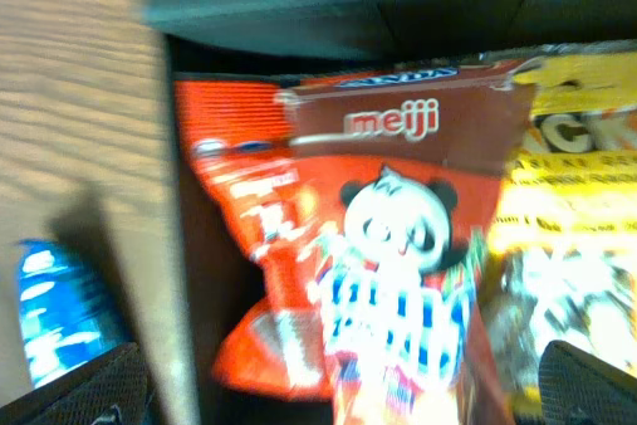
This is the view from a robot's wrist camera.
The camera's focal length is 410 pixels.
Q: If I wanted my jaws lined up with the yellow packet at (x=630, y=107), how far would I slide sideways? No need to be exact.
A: Should be 4 in right.
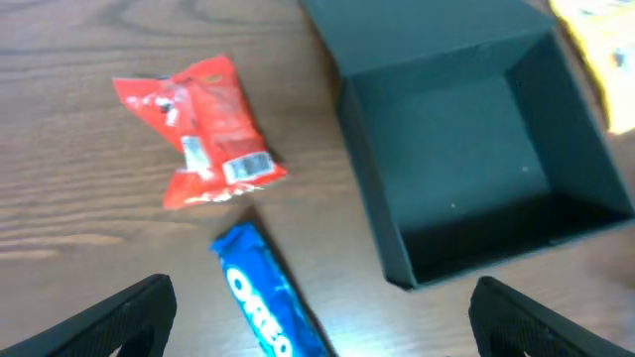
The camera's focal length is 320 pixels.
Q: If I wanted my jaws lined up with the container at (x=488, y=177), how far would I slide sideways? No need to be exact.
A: Should be 7 in right.
